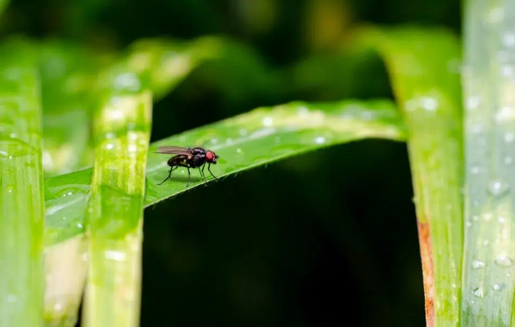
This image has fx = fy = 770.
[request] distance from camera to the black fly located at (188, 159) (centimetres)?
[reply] 7.9 cm
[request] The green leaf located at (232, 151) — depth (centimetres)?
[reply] 8.0 cm
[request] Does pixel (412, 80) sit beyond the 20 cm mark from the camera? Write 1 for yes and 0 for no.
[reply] 0
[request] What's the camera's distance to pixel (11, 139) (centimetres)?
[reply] 7.6 cm
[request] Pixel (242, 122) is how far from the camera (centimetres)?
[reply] 8.6 cm
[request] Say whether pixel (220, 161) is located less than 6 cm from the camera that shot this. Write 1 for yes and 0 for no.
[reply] 0
